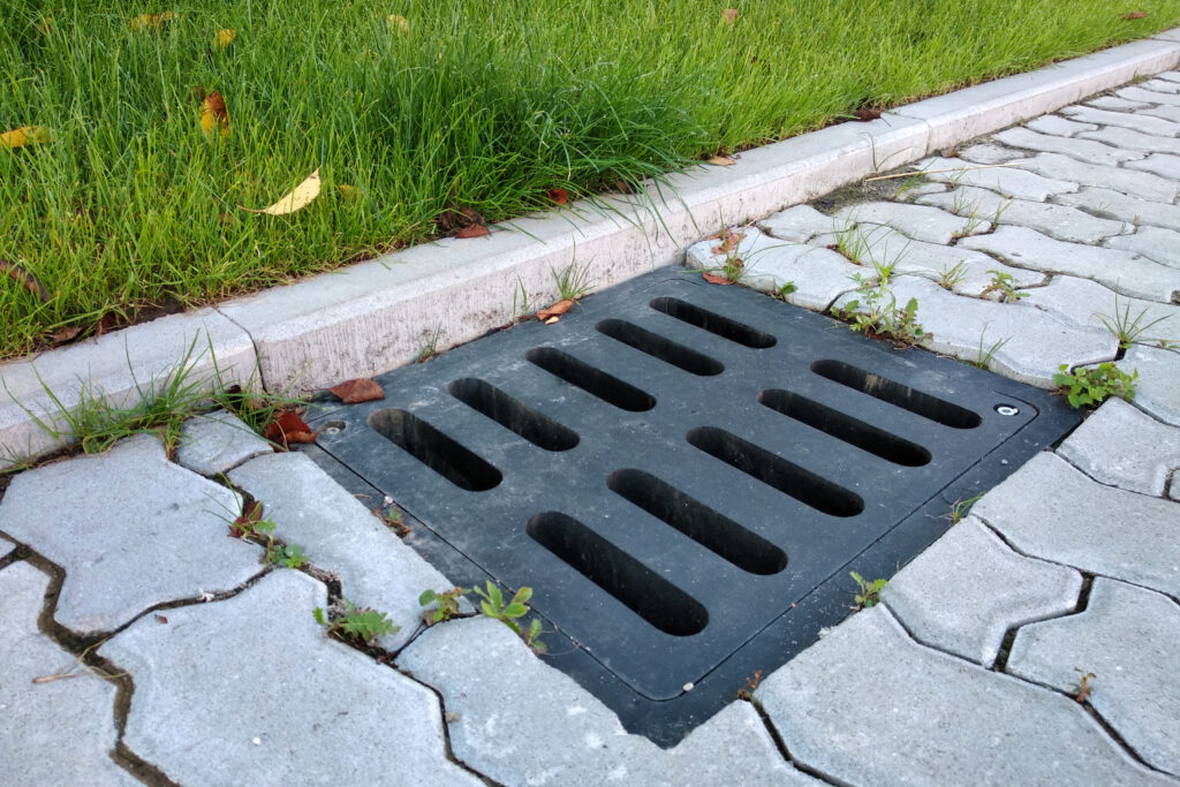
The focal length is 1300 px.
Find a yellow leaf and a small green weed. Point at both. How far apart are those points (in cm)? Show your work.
Yellow leaf: at (293, 197), depth ≈ 96.9 cm
Small green weed: at (1095, 384), depth ≈ 93.0 cm
Offset across the image ≈ 60.1 cm
Depth offset = 96.9 - 93.0 = 3.9 cm
Straight-line distance = √(offset across the image² + depth offset²) = √(60.1² + 3.9²) = 60.2 cm
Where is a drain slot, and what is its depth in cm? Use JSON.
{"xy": [620, 575], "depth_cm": 78.9}
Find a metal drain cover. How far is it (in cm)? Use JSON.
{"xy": [683, 476], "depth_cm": 84.9}
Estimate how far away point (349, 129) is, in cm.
105.2
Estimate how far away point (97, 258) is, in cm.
89.3
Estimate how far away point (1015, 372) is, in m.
0.965
